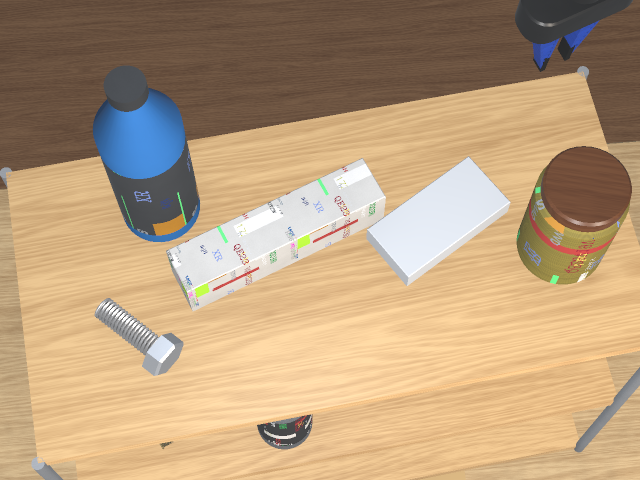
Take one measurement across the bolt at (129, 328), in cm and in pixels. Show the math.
Actual size ~ 7.7 cm
Edges: (99, 305), (173, 362)
Apparent size = sqrt((173 - 99)**2 + (362 - 305)**2) = 93 px
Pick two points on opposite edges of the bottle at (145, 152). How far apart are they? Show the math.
Actual size ~ 6.5 cm
Edges: (104, 166), (186, 139)
Apparent size = sqrt((186 - 104)**2 + (166 - 139)**2) = 86 px
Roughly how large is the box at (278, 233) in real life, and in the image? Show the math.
Actual size ~ 18.2 cm
Edges: (178, 281), (379, 186)
Apparent size = sqrt((379 - 178)**2 + (281 - 186)**2) = 222 px
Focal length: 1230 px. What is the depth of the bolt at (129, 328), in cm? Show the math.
Depth = focal length * actual size / apparent size = 1230 * 7.7 / 93 = 101.8 cm
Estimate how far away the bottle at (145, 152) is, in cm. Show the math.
Depth = focal length * actual size / apparent size = 1230 * 6.5 / 86 = 93.0 cm
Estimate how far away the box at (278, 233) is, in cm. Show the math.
Depth = focal length * actual size / apparent size = 1230 * 18.2 / 222 = 100.8 cm
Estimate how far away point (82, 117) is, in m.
2.205
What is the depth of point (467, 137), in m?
1.076
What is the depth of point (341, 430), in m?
1.166
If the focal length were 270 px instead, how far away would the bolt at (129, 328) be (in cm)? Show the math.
Depth = focal length * actual size / apparent size = 270 * 7.7 / 93 = 22.4 cm
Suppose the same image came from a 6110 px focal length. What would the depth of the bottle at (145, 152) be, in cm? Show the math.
Depth = focal length * actual size / apparent size = 6110 * 6.5 / 86 = 461.8 cm
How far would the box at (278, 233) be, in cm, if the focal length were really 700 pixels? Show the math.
Depth = focal length * actual size / apparent size = 700 * 18.2 / 222 = 57.4 cm
